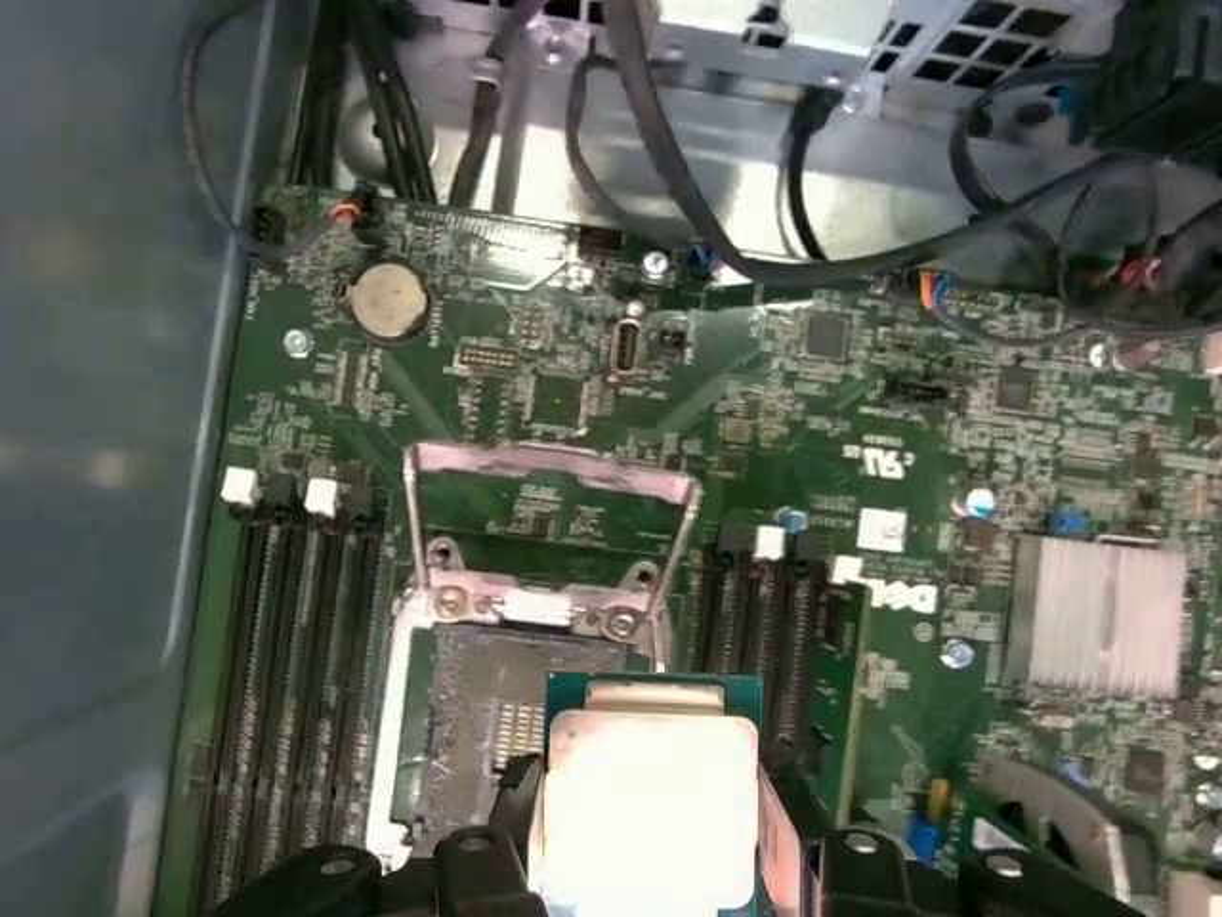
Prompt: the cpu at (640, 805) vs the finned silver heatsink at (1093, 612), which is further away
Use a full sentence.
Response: Comparing the finned silver heatsink at (1093, 612) and the cpu at (640, 805), the more distant object is the finned silver heatsink.

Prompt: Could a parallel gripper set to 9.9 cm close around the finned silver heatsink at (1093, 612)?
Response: yes

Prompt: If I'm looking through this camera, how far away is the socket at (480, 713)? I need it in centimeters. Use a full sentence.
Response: The camera sees the socket at (480, 713) at a depth of 20.5 cm.

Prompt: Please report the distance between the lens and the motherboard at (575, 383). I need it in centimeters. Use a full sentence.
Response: Measured from the camera, the motherboard at (575, 383) is 21.3 cm away.

